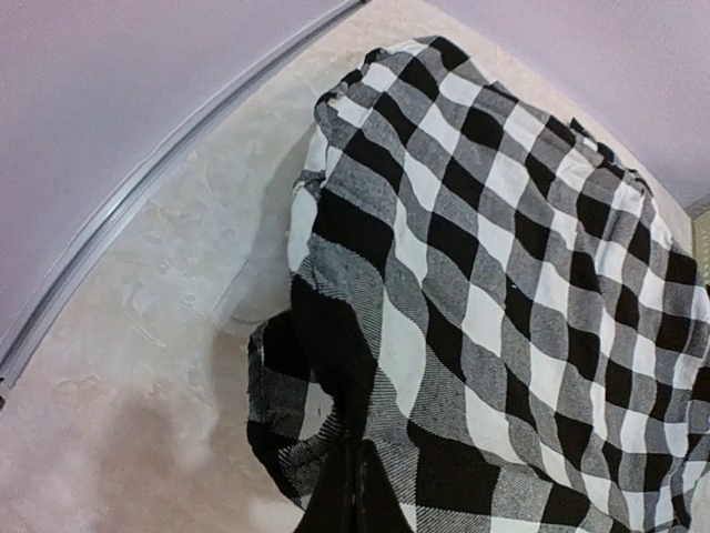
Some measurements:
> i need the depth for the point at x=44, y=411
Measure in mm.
about 170 mm
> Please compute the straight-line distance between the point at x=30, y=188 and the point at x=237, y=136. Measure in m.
about 0.159 m
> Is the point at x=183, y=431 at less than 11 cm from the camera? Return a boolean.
false
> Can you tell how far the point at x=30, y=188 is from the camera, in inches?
about 6.7 in
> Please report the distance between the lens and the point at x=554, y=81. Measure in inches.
about 17.4 in
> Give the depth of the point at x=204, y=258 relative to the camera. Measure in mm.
about 235 mm
